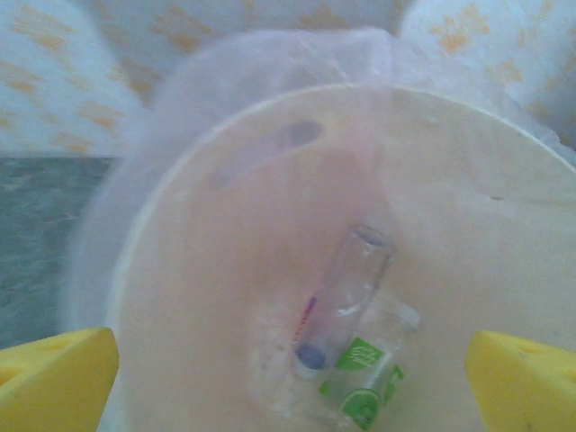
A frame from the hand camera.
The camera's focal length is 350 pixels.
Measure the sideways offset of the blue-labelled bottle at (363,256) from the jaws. right by 7.5cm
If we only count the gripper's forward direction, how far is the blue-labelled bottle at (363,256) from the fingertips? approx. 24.4cm
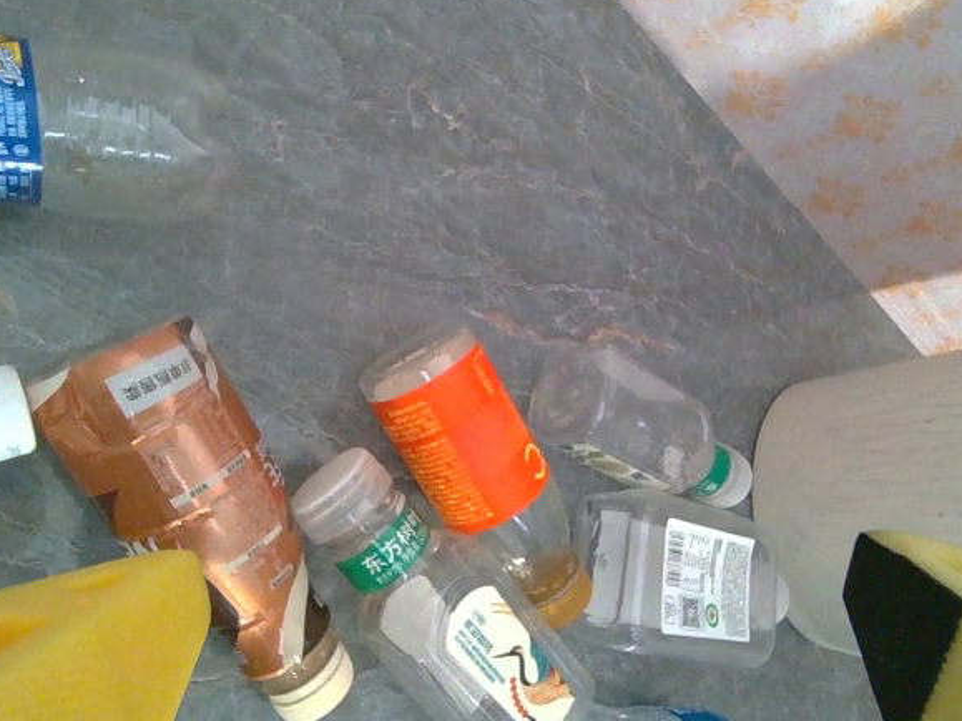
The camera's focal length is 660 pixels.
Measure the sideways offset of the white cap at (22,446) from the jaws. left by 15.8cm
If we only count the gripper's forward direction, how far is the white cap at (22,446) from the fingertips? approx. 9.5cm
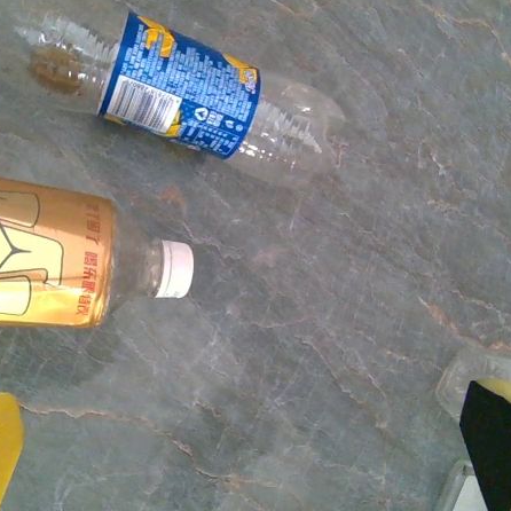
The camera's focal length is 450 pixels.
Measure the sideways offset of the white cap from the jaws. left by 3.2cm
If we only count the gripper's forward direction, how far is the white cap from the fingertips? approx. 12.8cm
